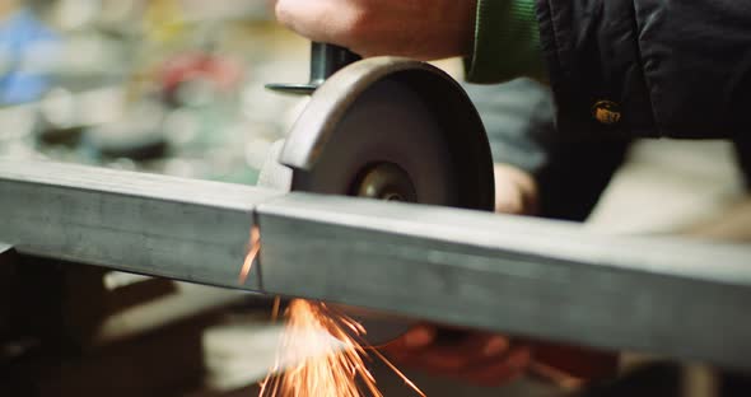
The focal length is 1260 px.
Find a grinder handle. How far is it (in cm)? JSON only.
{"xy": [329, 60], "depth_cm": 82.8}
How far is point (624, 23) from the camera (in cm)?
80.7
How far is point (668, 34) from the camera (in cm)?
78.9
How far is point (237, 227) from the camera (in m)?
0.67
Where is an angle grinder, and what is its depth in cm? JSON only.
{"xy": [382, 143], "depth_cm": 75.3}
